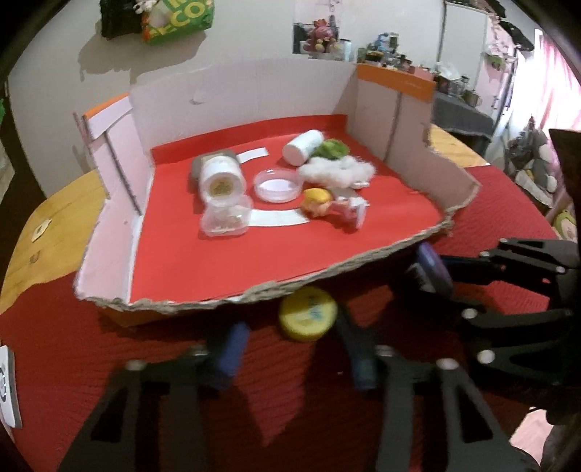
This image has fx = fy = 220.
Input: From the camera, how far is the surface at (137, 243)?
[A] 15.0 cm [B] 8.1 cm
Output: [A]
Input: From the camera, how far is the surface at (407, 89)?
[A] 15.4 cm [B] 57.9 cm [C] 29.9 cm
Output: [A]
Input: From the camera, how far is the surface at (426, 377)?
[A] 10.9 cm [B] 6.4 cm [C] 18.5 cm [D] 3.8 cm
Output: [B]
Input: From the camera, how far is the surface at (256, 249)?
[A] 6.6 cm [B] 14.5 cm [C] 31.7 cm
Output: [B]
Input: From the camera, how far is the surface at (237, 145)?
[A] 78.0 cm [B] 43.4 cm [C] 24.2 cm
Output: [C]
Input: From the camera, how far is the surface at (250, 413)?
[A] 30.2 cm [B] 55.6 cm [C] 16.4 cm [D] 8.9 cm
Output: [D]
